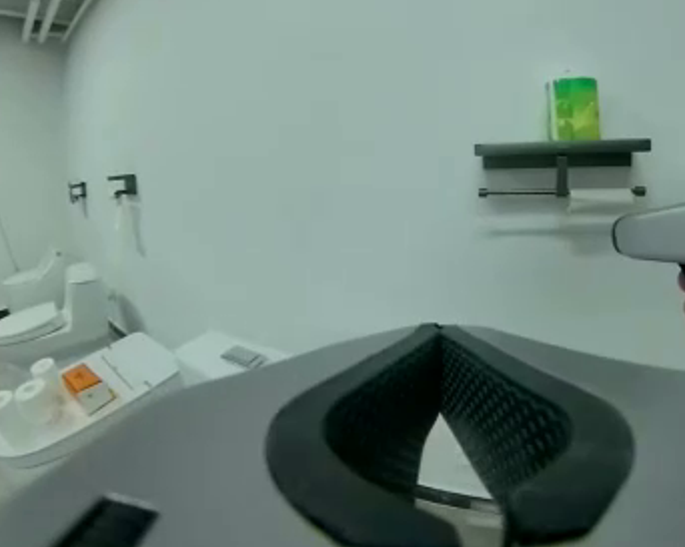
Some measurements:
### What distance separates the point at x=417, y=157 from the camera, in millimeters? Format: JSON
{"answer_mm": 571}

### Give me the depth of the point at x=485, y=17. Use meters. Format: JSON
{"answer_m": 0.387}

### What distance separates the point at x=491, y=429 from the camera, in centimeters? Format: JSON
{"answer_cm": 8.4}

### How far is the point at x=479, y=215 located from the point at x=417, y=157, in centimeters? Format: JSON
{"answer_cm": 17.7}

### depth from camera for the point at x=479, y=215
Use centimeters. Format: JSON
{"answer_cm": 54.0}

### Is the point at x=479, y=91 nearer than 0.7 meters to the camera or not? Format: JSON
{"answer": true}

